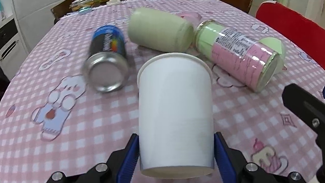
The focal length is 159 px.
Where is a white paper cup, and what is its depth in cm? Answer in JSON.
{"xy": [176, 111], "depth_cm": 10.3}
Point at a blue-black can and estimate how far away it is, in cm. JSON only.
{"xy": [108, 58], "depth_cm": 17.5}
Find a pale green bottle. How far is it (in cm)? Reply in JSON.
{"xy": [160, 30], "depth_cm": 24.7}
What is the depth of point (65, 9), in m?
0.641
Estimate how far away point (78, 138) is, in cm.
16.0
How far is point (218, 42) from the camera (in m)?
0.224
